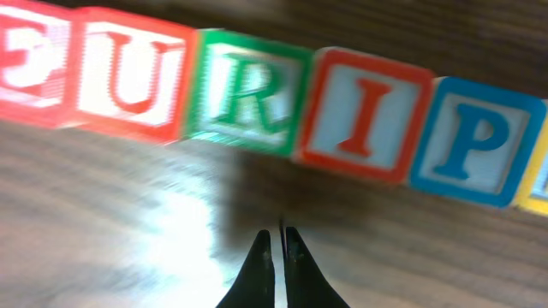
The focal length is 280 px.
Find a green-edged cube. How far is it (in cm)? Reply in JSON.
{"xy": [253, 69], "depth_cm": 7.0}
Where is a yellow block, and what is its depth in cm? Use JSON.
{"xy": [529, 201], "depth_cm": 7.4}
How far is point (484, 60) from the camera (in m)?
0.097
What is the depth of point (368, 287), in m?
0.110
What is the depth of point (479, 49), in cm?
9.7
